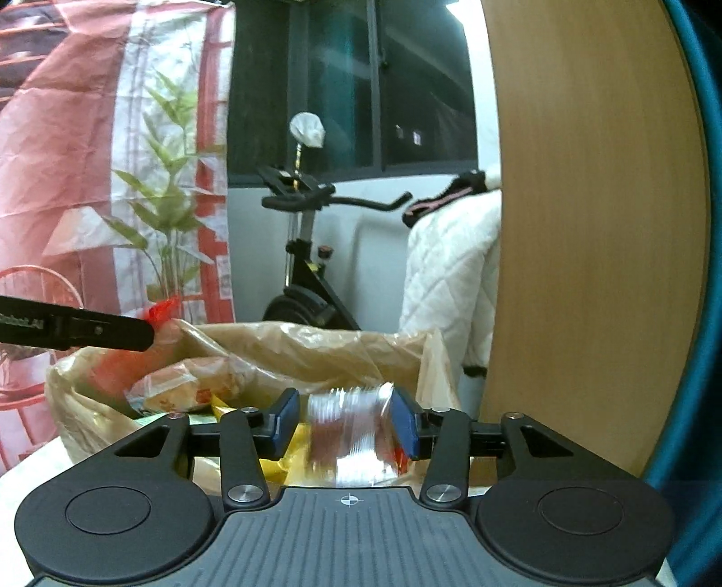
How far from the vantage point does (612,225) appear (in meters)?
0.33

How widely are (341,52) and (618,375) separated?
2.00 meters

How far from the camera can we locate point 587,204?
0.35 m

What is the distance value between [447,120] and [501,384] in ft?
3.87

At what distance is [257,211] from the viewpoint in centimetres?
155.4

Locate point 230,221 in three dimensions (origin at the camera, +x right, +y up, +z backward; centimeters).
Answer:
(-53.8, 43.0, -145.5)

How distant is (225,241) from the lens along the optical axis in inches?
42.03

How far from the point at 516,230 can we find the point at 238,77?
69.78 inches

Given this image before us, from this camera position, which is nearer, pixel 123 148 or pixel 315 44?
pixel 123 148

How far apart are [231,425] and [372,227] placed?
138.0 centimetres

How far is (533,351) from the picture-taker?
448mm

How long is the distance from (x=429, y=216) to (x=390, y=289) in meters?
0.59

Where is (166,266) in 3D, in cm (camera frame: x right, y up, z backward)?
(-55.5, 14.9, -92.1)

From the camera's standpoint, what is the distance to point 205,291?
1039 millimetres

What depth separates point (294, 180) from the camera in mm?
1278

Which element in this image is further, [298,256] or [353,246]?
[353,246]

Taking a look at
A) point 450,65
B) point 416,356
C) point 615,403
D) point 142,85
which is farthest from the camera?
point 450,65

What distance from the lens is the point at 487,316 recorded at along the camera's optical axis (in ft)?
2.14

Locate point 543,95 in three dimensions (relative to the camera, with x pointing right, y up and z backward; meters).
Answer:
(0.280, 0.312, -0.342)

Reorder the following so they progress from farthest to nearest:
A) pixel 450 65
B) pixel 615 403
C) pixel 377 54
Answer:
pixel 377 54 → pixel 450 65 → pixel 615 403

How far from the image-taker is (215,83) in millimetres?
884

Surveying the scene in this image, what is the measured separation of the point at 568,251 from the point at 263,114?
5.832 ft

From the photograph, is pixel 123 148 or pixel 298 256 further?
pixel 298 256
